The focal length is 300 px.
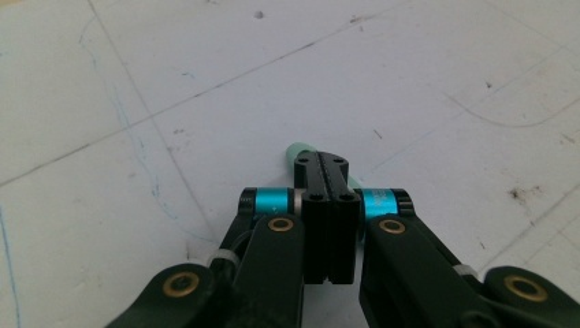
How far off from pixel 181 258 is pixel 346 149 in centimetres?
7.7

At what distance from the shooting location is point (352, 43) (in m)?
0.159

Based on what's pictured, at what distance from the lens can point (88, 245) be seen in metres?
0.106

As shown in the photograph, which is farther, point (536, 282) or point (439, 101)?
point (439, 101)

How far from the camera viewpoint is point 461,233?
108mm

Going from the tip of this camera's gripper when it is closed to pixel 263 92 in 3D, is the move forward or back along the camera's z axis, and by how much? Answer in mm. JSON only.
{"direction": "forward", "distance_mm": 29}

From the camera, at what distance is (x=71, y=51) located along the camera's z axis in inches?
6.20

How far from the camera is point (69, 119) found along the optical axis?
0.135 meters

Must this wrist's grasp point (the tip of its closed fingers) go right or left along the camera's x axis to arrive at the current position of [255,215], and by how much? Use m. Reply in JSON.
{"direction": "left", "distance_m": 0.019}

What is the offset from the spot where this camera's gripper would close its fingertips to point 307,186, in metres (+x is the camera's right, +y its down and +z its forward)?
(-0.005, -0.001, -0.029)

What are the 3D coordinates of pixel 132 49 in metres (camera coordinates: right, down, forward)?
(-0.085, -0.061, 0.158)

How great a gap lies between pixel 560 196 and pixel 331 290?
9.8 centimetres

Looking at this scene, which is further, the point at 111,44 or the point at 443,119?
the point at 111,44

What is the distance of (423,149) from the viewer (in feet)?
0.412

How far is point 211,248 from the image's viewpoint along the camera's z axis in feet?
0.346

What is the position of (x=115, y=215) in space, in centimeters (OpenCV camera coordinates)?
(-6.6, 1.9, 11.2)

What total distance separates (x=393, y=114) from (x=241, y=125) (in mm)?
69

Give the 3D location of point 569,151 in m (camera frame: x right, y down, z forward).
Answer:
(0.118, -0.006, 0.124)

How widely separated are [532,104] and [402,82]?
2.35 inches

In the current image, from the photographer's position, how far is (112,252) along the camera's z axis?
0.105 meters

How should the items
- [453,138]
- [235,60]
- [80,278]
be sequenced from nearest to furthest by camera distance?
[80,278] < [453,138] < [235,60]

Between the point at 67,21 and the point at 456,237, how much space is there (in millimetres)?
227

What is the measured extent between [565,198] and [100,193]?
0.594 ft

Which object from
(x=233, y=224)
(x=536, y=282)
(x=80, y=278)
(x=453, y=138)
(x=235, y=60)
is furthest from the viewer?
(x=235, y=60)

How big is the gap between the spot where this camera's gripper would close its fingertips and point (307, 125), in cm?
3.1

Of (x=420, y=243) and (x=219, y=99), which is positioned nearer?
(x=420, y=243)

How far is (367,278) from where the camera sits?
0.074m
